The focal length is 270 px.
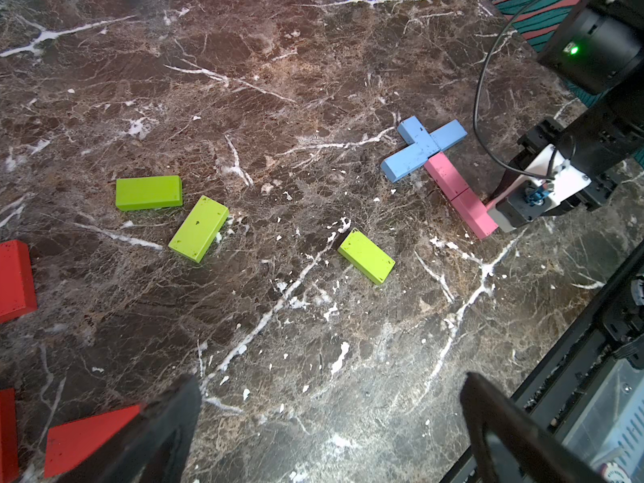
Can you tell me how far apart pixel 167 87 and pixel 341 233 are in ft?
0.914

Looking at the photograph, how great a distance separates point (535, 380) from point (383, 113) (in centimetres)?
37.4

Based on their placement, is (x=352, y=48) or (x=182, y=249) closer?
(x=182, y=249)

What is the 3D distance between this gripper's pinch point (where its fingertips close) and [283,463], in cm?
20.3

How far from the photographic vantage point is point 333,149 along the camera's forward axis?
14.06 inches

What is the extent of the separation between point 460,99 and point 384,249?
29.8cm

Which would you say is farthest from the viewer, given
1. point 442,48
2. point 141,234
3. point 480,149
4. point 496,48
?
point 496,48

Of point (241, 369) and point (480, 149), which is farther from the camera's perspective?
point (480, 149)

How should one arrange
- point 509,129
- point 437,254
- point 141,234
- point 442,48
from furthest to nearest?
1. point 442,48
2. point 509,129
3. point 437,254
4. point 141,234

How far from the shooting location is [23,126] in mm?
294

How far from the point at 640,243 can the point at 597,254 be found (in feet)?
0.312

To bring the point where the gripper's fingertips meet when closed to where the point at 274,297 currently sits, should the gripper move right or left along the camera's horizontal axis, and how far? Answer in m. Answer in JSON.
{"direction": "left", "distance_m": 0.052}

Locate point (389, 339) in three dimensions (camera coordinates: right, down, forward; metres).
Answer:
(0.074, 0.099, 0.294)

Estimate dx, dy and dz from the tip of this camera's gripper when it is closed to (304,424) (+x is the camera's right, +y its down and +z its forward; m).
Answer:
(-0.019, 0.111, 0.159)

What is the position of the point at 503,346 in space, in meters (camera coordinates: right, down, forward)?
(0.214, 0.115, 0.314)

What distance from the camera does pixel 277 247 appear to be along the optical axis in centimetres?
30.3

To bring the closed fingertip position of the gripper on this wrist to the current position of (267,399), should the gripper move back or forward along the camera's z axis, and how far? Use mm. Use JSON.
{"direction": "forward", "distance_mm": 160}

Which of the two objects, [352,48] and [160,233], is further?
[352,48]

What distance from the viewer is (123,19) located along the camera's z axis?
14.25 inches

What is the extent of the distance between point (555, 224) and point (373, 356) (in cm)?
33.6

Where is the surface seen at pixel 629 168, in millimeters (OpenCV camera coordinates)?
(542, -121, 457)

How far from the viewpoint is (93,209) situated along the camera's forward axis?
0.281m

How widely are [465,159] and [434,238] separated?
0.142 metres

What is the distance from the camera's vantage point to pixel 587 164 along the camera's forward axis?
0.250 m

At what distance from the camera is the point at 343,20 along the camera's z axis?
44.3 centimetres

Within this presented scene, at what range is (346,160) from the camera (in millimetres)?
355

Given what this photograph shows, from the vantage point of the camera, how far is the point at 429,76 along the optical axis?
44.0cm
